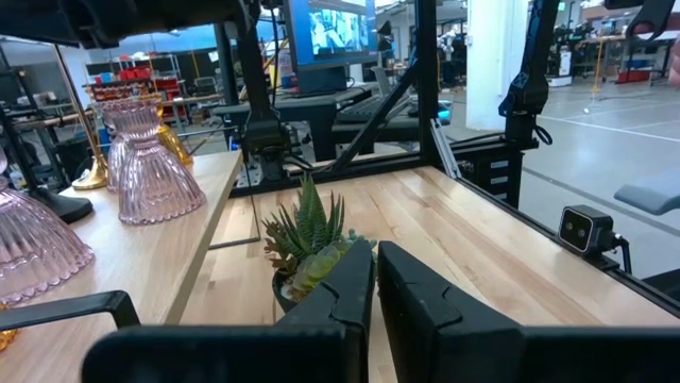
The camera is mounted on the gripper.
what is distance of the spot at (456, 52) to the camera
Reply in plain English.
About 402.1 centimetres from the camera.

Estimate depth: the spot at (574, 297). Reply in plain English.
Approximately 35.5 centimetres.

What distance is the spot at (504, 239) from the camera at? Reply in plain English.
Around 47.4 centimetres.

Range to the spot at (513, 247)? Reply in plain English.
Somewhere near 45.5 centimetres.

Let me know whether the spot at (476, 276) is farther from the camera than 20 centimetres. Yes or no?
Yes.

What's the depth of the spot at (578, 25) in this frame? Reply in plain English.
Depth: 437.1 centimetres.

